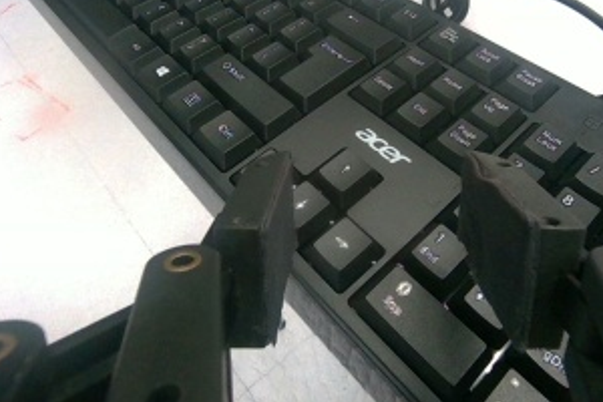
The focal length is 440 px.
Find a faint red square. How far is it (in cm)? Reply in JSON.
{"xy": [19, 105], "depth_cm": 20.2}
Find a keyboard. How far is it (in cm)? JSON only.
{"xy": [266, 53], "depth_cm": 18.4}
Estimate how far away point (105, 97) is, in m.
0.20
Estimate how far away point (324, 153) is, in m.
0.16
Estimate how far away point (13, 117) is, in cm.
19.7
